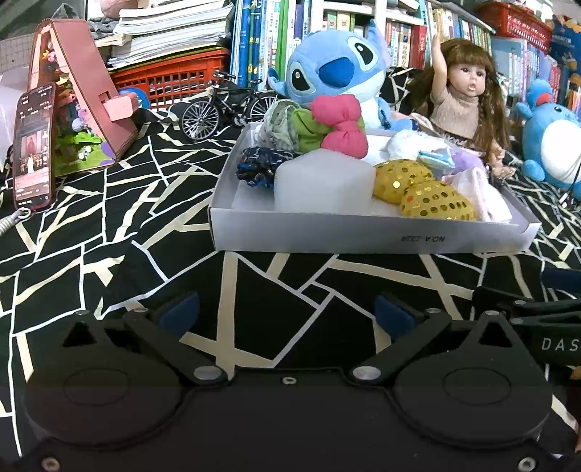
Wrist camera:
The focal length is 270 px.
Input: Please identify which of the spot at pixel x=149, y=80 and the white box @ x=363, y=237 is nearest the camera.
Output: The white box @ x=363, y=237.
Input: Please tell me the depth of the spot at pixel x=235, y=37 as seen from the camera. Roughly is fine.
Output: 37 cm.
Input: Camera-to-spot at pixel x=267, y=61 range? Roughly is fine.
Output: 39 cm.
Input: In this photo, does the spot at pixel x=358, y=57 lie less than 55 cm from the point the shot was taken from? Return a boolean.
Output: True
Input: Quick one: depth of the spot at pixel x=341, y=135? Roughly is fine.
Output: 24 cm.
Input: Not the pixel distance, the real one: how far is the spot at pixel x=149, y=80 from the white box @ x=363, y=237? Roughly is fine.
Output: 44 cm.
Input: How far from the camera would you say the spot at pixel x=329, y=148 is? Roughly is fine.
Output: 24 cm.
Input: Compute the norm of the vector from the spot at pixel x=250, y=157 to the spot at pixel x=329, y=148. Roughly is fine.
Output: 7 cm.
